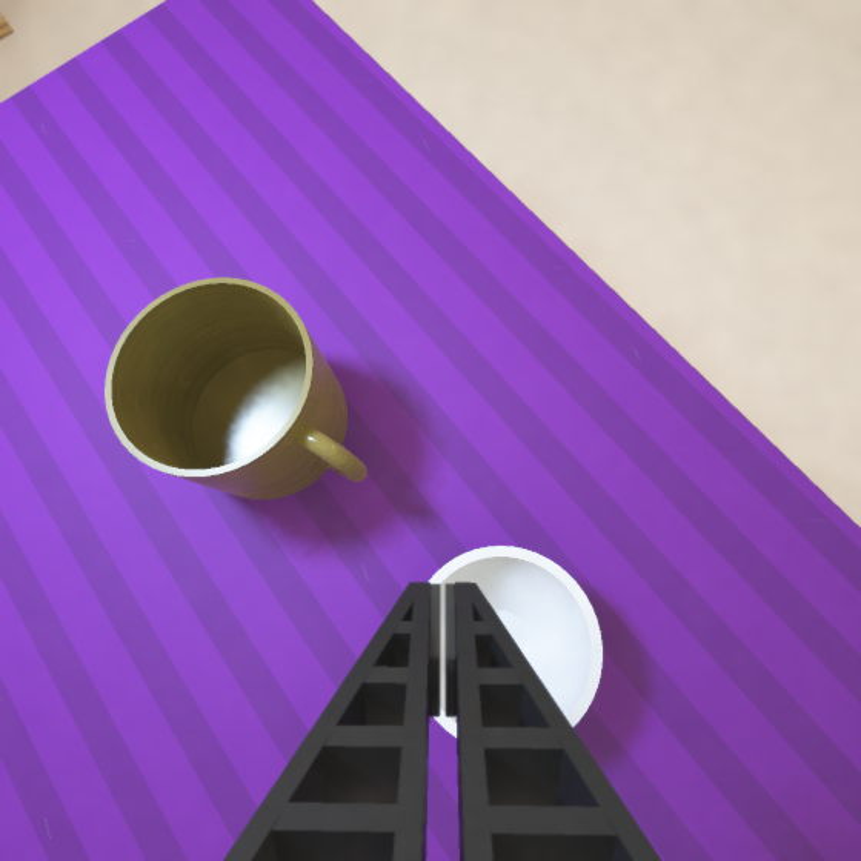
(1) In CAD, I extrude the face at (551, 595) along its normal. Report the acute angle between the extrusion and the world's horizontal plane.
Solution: 34°.
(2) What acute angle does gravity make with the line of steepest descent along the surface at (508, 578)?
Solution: 38°.
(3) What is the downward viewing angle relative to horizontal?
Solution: 74°.
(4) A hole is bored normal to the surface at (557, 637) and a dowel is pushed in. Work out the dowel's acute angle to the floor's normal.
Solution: 50°.
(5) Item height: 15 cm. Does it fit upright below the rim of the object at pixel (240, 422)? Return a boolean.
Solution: False
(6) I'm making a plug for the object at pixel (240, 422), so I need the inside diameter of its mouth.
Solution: 9 cm.
